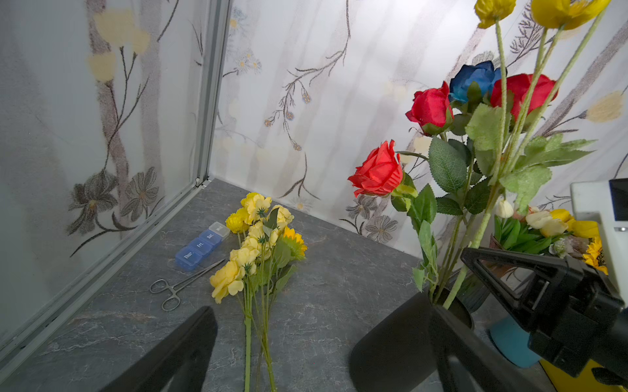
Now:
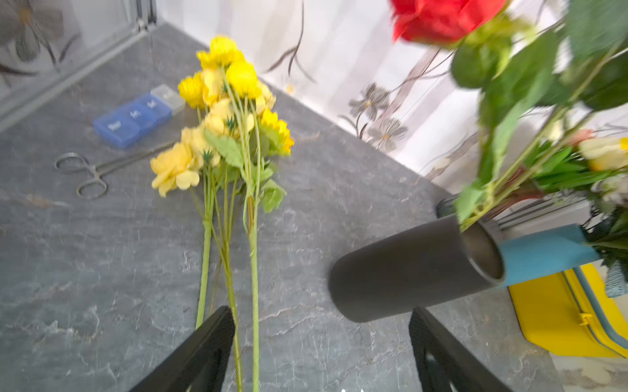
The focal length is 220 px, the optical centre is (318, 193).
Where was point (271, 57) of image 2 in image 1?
[285, 187]
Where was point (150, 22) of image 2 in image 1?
[205, 179]
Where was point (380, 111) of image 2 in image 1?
[371, 211]
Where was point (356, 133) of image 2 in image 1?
[356, 231]
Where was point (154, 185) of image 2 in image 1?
[213, 295]
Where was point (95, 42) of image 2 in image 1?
[170, 199]
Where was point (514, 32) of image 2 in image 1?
[409, 192]
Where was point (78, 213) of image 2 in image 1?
[162, 323]
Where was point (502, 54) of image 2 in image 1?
[408, 201]
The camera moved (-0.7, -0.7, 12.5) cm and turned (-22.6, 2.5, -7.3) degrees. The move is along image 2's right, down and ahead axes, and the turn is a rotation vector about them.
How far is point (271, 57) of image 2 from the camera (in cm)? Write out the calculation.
Match in image 1: (285, 187)
Lens distortion: small, but non-square pixels can throw off triangulation
Depth by eye ~ 48.8 cm
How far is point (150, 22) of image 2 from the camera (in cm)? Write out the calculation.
Match in image 1: (205, 179)
Lens distortion: small, but non-square pixels can throw off triangulation
Depth by eye ~ 44.1 cm
